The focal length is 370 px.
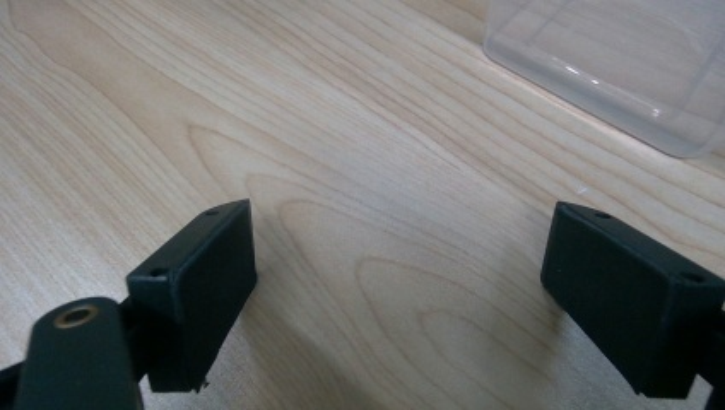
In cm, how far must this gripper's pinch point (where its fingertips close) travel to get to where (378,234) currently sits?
0.5

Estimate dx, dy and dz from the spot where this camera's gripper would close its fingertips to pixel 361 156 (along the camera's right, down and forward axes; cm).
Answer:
(-0.9, -2.3, 1.1)

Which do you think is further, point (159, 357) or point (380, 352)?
point (380, 352)

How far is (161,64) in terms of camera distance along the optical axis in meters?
0.144

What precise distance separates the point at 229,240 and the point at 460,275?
0.207 feet

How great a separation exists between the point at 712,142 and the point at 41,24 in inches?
10.16

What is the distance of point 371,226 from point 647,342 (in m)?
0.069

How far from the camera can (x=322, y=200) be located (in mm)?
116

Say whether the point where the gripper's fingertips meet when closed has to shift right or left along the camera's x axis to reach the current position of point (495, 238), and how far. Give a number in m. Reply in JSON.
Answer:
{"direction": "right", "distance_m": 0.030}

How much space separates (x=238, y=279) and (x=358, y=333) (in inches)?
1.39

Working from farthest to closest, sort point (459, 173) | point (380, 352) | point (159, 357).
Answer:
point (459, 173)
point (380, 352)
point (159, 357)

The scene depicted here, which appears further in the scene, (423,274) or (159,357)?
(423,274)

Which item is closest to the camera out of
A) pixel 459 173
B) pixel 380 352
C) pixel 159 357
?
pixel 159 357

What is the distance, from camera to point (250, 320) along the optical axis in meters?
0.099

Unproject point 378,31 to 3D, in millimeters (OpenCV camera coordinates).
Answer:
(7, -71, 151)

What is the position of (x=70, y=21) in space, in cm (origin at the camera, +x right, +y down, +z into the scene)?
(-12.3, -7.8, 15.6)

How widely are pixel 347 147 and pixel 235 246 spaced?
0.058 m

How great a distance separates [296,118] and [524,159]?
0.257 ft

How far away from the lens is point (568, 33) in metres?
0.149

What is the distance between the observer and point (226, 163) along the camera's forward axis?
0.122 m

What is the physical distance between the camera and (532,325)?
0.098 meters

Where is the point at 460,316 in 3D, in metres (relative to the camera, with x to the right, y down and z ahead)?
(0.026, 0.030, 0.100)

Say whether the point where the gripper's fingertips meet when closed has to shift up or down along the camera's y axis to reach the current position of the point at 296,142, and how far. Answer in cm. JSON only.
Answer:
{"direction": "up", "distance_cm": 2.8}

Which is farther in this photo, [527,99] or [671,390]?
[527,99]

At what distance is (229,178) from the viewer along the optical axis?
120 mm

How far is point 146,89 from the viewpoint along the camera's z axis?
0.452 feet

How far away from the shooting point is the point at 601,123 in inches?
5.04
